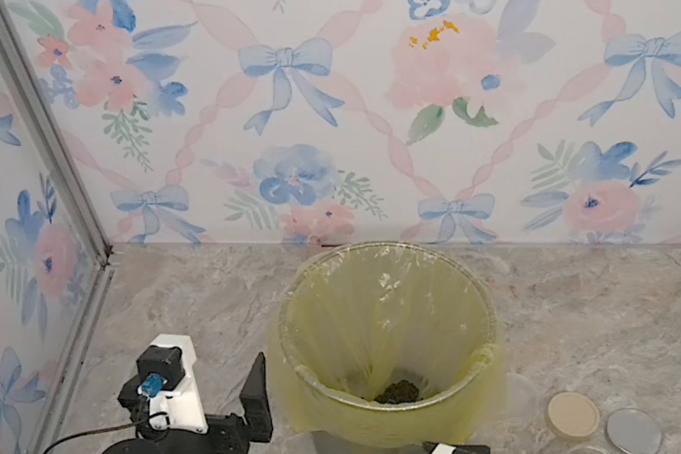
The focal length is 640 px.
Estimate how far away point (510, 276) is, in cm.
119.7
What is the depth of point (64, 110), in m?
1.036
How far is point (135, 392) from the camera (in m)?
0.612
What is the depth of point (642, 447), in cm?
96.4
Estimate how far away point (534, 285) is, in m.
1.182
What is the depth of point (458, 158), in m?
1.116
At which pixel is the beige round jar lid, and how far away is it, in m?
(571, 414), 0.992 m
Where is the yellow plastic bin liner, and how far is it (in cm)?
(411, 329), 89.6 cm
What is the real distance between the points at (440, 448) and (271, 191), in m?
0.720
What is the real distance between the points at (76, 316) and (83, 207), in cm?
20.4
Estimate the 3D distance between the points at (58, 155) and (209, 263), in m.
0.310
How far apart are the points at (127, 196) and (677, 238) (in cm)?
106.7
